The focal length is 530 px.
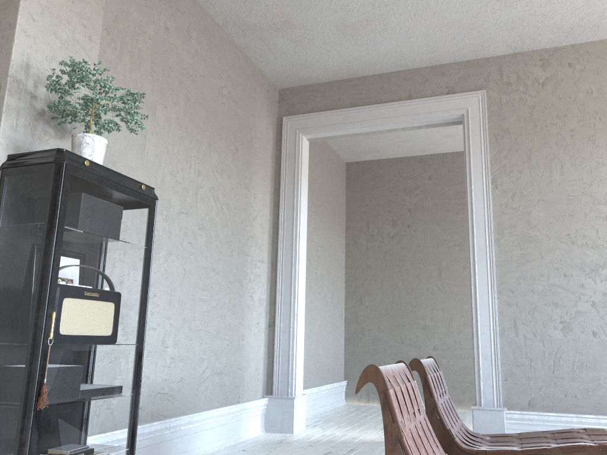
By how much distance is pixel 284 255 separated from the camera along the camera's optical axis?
194 inches

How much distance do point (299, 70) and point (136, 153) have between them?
224 centimetres

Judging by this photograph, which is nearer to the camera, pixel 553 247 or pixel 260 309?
pixel 553 247

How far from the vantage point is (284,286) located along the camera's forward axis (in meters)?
4.86

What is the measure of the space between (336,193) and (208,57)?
324 centimetres

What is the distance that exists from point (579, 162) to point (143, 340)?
11.9 feet

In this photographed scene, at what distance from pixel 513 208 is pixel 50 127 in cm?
344

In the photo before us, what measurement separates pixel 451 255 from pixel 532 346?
2.73m

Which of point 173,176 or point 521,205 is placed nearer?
point 173,176

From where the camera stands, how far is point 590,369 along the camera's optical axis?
155 inches

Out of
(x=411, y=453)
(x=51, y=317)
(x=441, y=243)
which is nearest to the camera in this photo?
(x=411, y=453)

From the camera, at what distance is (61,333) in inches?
72.9

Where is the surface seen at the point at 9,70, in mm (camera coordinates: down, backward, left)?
(-658, -2194, 1325)

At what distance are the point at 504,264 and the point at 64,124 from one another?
132 inches

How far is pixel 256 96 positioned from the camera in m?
4.88

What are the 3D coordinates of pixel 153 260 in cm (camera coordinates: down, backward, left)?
(21, -333, 109)

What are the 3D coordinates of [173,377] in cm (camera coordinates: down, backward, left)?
(99, -346, 100)

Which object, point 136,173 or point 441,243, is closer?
point 136,173

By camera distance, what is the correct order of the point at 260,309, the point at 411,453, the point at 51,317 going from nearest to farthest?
the point at 411,453 < the point at 51,317 < the point at 260,309

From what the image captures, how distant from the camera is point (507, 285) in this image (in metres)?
4.25

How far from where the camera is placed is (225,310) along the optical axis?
163 inches

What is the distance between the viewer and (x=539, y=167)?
4357 millimetres

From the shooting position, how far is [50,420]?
179 centimetres
